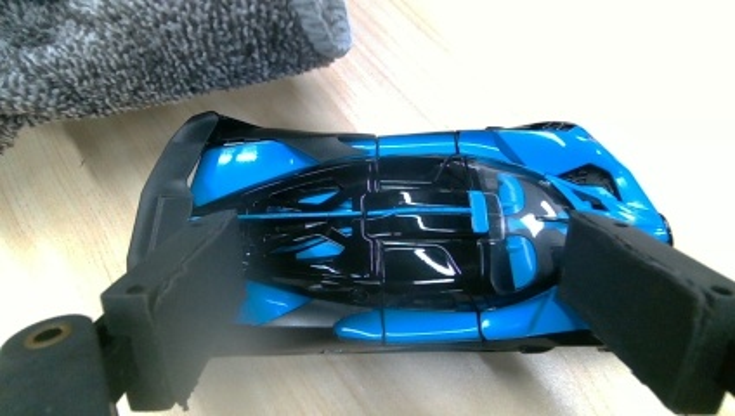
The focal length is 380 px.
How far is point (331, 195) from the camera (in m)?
0.10
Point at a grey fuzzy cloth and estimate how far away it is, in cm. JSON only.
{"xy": [103, 56], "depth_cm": 9.1}
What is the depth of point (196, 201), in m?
0.10
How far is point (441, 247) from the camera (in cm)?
9.3
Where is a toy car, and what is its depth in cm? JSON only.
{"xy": [404, 227], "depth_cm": 9.4}
